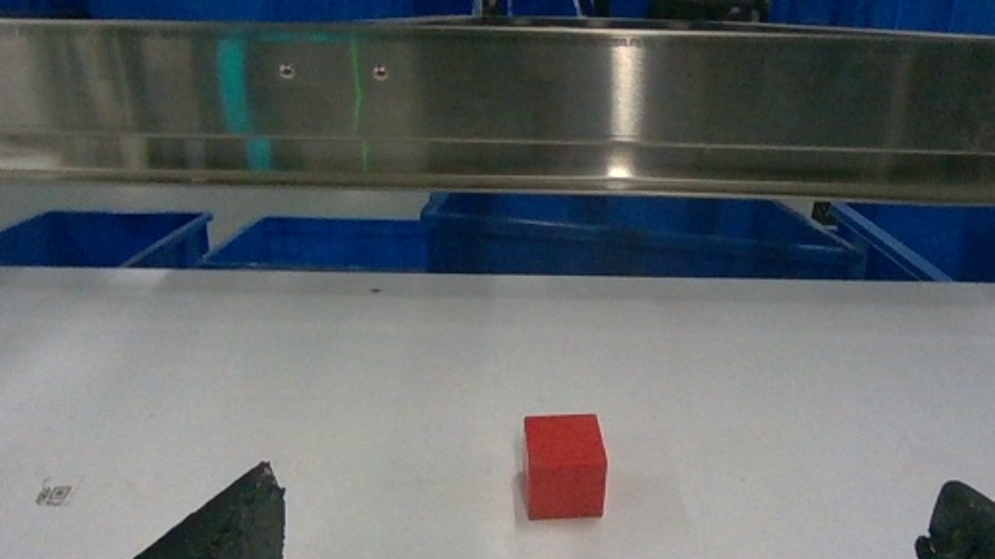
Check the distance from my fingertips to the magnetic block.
~251mm
